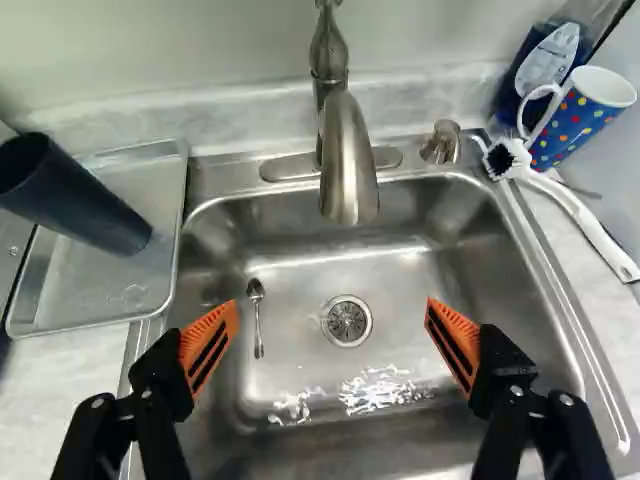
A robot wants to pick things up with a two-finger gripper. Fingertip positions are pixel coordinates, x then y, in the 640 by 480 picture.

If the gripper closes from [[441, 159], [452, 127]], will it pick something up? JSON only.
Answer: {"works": true}

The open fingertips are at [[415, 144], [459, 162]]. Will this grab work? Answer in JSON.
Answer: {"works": false, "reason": "slips"}

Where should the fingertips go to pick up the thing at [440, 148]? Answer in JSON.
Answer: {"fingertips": [[421, 134], [465, 151]]}

